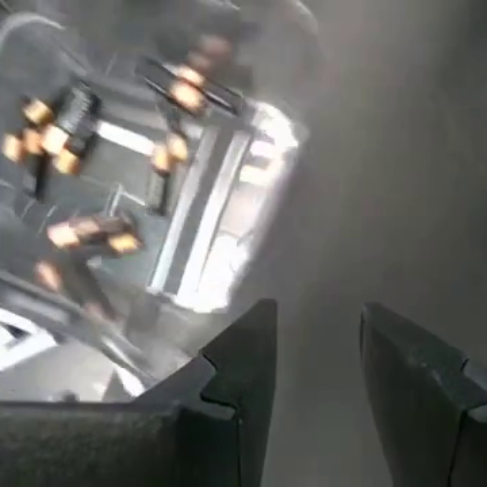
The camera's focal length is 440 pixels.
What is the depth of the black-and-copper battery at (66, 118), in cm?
29.9
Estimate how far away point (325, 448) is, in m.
0.276
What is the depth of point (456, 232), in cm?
28.6
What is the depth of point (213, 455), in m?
0.046
